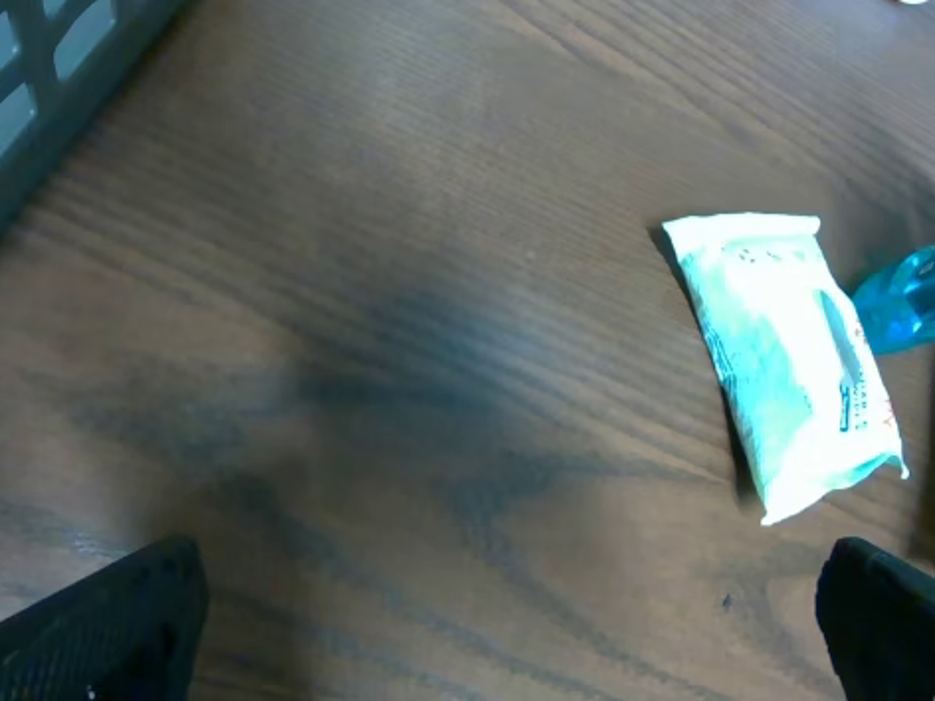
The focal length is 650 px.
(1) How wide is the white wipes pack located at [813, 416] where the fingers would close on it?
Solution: Roughly 5.6 centimeters.
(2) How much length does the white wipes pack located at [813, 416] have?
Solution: I'd guess 11.5 centimeters.
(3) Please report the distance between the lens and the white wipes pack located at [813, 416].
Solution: 22.8 centimeters.
